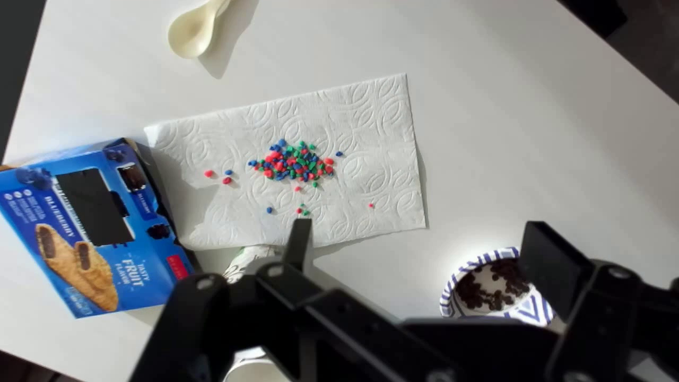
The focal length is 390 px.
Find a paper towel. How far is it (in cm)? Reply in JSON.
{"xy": [371, 116], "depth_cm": 40.6}
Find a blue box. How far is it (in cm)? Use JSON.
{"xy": [141, 249], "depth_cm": 43.6}
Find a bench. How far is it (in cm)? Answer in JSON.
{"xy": [504, 133], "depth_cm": 41.1}
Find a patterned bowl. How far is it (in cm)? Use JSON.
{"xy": [531, 308], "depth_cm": 49.6}
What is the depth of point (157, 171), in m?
0.44
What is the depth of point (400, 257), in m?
0.49
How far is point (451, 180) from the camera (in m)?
0.44
